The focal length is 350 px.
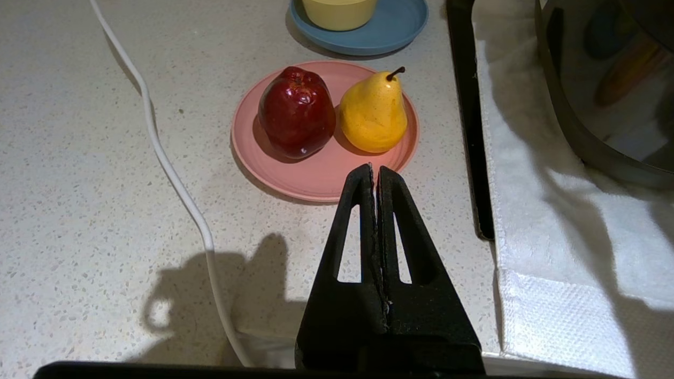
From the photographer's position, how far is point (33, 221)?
31.0 centimetres

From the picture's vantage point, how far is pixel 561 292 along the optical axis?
0.946 ft

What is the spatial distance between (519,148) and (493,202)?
81mm

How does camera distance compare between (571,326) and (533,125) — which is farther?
(533,125)

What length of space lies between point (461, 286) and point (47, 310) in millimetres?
335

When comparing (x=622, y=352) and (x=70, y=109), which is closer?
(x=622, y=352)

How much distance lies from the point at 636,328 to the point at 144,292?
398mm

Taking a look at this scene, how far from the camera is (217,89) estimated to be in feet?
1.33

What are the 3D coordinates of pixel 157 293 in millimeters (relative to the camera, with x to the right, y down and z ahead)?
(-146, 85, 280)

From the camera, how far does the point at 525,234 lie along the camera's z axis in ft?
1.03

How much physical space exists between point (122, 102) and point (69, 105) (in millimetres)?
58

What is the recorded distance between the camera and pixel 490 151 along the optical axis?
1.186 feet

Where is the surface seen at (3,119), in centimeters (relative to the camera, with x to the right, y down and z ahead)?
(-36.1, -7.6, 37.3)

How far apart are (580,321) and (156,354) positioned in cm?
33.2

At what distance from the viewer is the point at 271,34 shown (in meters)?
0.46

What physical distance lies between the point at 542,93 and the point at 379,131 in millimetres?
223

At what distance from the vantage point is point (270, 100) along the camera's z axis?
310 mm

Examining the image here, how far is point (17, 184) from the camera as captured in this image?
0.33m

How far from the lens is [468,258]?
0.31 m

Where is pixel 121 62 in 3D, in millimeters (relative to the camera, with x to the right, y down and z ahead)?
(-265, -156, 424)

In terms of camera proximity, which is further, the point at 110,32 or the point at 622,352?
the point at 110,32
